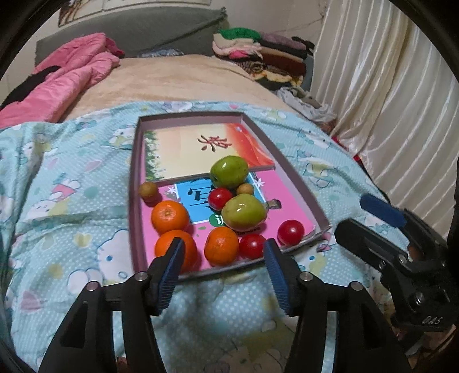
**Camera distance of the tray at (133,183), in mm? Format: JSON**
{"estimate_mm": 201}

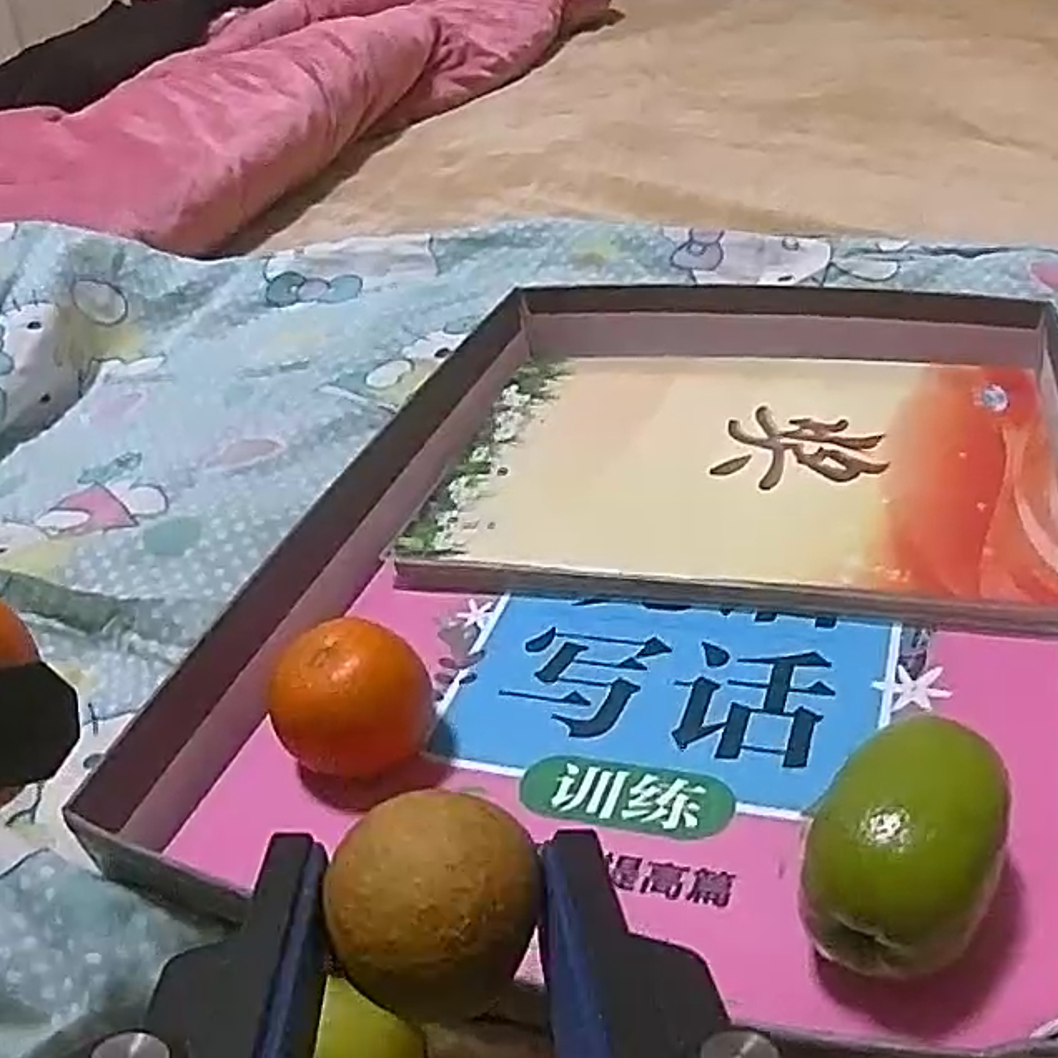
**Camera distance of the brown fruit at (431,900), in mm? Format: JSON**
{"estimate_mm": 105}

